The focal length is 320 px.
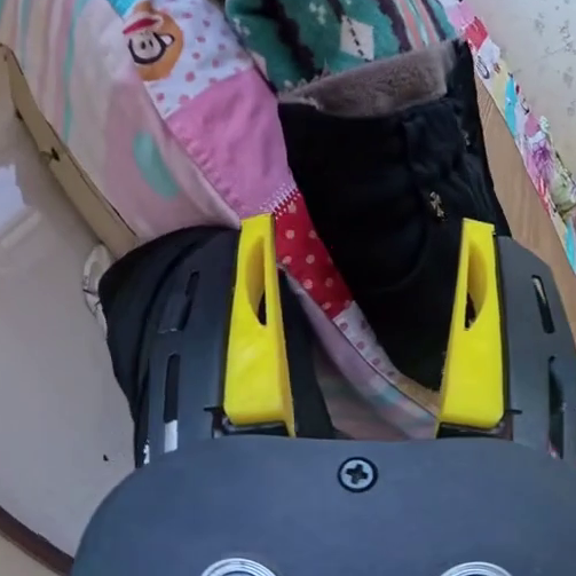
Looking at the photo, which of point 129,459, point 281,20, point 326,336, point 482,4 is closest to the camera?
point 281,20

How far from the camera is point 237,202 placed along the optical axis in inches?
10.89

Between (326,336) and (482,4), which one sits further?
(482,4)

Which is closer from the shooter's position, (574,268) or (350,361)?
(350,361)

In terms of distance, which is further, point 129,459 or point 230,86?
point 129,459

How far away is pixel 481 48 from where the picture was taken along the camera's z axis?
95.7 centimetres

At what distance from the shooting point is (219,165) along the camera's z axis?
267 millimetres

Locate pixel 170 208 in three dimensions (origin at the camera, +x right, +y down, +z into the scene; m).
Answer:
(-0.126, -0.077, 0.329)

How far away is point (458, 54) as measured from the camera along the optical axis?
11.89 inches

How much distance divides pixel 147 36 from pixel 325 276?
0.275 metres

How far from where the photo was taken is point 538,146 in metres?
1.048

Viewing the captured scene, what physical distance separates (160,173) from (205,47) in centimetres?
12.6

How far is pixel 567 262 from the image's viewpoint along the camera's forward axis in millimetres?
994

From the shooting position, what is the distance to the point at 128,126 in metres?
0.270

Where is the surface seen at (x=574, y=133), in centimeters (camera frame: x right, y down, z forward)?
(158.8, -82.6, 118.1)

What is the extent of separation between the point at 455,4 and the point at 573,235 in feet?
4.340

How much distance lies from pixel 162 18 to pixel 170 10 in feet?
0.046

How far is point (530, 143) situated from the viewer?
1.087m

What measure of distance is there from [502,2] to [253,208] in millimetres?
1865

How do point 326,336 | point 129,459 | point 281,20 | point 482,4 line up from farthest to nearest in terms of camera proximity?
1. point 482,4
2. point 129,459
3. point 326,336
4. point 281,20

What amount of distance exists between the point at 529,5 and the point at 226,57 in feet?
5.963

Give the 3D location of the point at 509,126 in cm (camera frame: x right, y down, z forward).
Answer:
(81.6, -59.2, 91.1)

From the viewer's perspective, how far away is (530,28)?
95.8 centimetres
